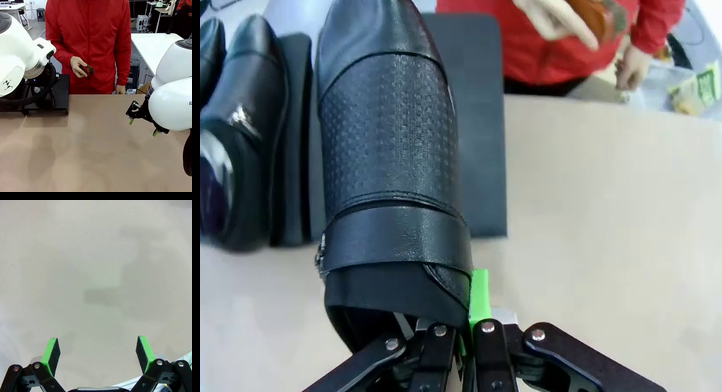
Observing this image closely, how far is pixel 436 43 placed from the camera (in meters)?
0.318

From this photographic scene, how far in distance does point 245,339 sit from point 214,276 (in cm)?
10.5

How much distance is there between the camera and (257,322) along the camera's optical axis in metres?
0.342

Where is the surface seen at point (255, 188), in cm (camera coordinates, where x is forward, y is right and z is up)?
(25.3, -19.5, 0.8)

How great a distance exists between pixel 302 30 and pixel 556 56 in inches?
69.42

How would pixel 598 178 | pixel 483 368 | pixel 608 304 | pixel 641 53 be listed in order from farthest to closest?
1. pixel 641 53
2. pixel 598 178
3. pixel 608 304
4. pixel 483 368

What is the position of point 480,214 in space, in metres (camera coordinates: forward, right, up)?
(0.322, 0.020, -0.019)

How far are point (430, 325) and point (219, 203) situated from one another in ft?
0.947

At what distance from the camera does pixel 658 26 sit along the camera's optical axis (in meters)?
0.446

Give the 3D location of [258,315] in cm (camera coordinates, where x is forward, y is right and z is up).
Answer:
(34.4, -27.8, -16.1)

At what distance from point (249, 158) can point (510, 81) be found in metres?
0.484

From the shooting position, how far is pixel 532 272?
1.227ft

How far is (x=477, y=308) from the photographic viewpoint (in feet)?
0.385

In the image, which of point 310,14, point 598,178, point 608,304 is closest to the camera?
point 608,304

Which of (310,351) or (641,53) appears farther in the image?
(641,53)

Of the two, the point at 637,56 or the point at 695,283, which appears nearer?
the point at 695,283

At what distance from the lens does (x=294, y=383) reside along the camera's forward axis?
32.4cm

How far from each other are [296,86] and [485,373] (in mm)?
346

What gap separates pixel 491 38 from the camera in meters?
0.318

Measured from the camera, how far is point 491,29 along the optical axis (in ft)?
1.042

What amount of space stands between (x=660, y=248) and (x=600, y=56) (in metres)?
0.371

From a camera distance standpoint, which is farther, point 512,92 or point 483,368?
point 512,92

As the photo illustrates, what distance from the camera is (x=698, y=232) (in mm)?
394
